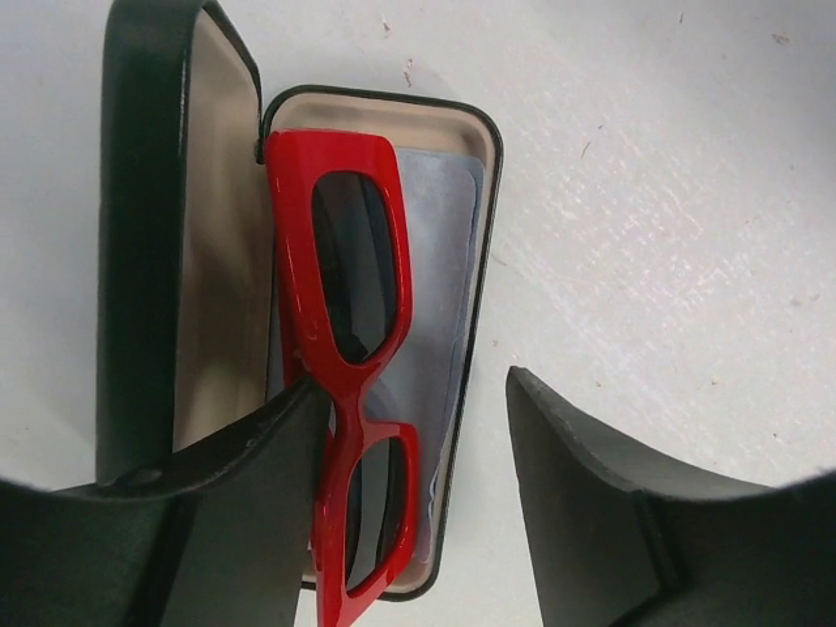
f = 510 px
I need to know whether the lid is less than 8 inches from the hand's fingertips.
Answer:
yes
